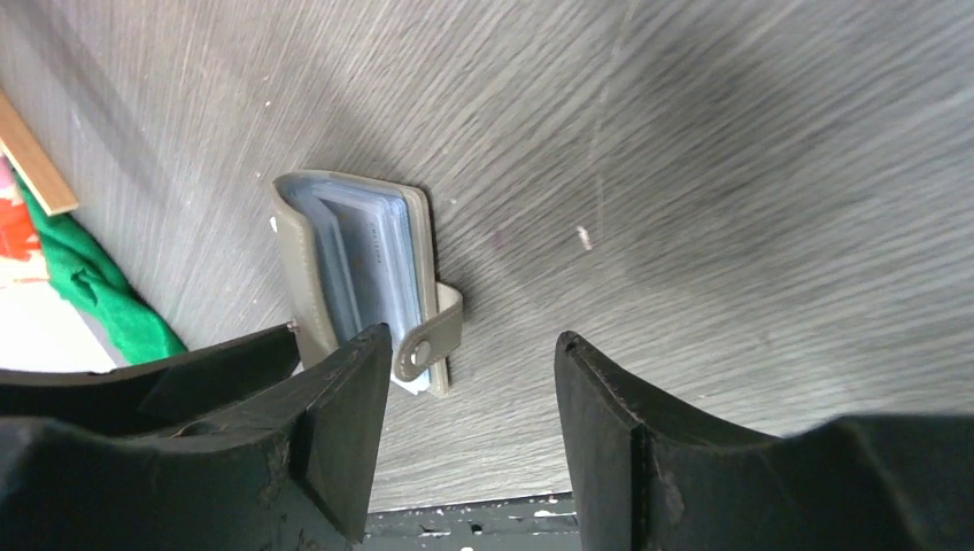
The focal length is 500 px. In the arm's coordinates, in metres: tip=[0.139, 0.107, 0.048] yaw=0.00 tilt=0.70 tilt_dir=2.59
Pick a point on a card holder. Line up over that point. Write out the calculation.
Card holder: at (316, 263)
Going straight down, the gripper lands at: (543, 281)
Gap right in the image ≈ -0.091 m
Gap up in the image ≈ -0.008 m (measured in the arm's xy plane; from this camera angle, the point appears above the landing spot)
Image right, in the arm's axes = (cos(yaw), sin(yaw)) = (cos(0.00), sin(0.00)) = (1.000, 0.000)
Image up, in the arm's axes = (-sin(yaw), cos(yaw)) = (0.000, 1.000)
Move = gap right · image right + gap up · image up = -0.091 · (1.000, 0.000) + (-0.008) · (0.000, 1.000) = (-0.091, -0.008) m
Goal = tip + move = (0.139, 0.107) + (-0.091, -0.008) = (0.048, 0.099) m
Distance to move = √((-0.091)² + (-0.008)²) = 0.091 m
Lined up already (within 0.02 m)? 0.091 ≥ 0.02, so no
